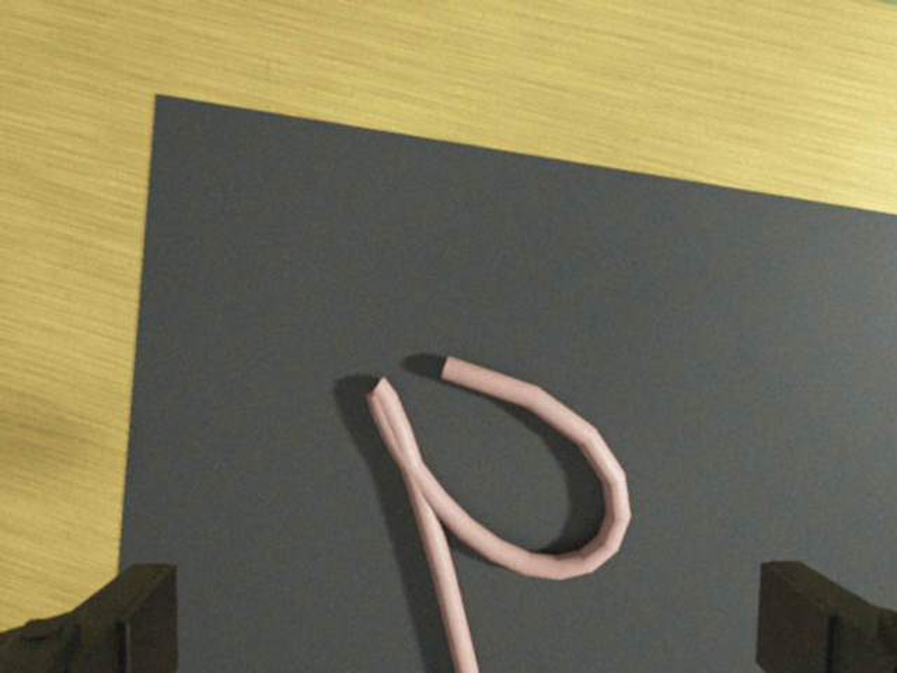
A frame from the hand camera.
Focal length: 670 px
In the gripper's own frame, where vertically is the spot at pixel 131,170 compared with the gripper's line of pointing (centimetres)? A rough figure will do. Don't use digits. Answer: Up: nine centimetres
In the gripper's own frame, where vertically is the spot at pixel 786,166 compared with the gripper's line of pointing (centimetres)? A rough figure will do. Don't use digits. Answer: Up: eight centimetres
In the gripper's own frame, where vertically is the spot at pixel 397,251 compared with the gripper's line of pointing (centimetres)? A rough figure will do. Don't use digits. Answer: Up: six centimetres
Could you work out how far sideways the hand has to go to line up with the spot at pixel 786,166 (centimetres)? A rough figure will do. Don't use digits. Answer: Right: nine centimetres
